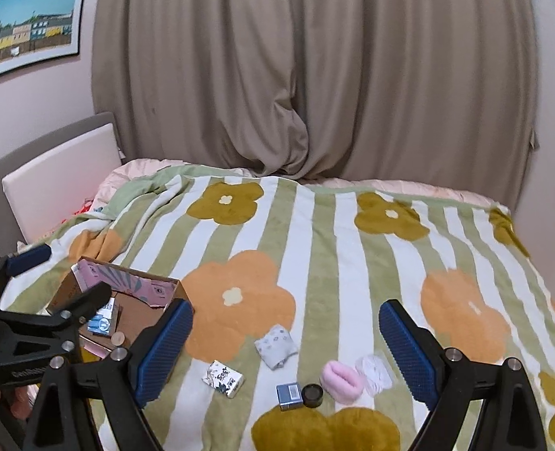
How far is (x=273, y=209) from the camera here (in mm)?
796

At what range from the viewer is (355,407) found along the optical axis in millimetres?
306

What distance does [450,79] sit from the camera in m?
0.688

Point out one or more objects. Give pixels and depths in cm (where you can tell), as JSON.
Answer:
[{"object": "small blue box", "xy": [289, 396], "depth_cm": 31.4}, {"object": "grey-white folded cloth", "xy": [275, 346], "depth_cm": 38.4}, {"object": "black round cap", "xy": [312, 396], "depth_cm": 31.7}, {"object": "pink fluffy roll", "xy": [341, 380], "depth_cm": 31.6}, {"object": "heavy taupe curtain", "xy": [303, 81], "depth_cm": 83.3}, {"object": "clear crumpled wrapper", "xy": [376, 369]}]

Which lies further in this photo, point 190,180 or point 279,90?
point 190,180

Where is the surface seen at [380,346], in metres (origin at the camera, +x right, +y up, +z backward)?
(0.195, -0.228, -0.398)

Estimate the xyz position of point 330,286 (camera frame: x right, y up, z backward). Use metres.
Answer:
(0.115, -0.132, -0.518)

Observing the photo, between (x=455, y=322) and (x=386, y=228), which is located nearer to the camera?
(x=455, y=322)

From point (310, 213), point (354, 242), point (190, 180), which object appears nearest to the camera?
point (354, 242)

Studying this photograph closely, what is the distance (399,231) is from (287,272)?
352 millimetres

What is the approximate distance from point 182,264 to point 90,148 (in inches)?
32.93

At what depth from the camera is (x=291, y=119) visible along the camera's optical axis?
894mm

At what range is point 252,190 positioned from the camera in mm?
882

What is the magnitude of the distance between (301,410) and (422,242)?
518mm

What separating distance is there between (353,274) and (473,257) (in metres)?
0.376

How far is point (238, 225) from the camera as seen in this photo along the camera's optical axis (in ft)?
2.379

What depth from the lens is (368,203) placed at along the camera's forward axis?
31.00 inches

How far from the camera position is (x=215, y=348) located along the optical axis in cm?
41.0
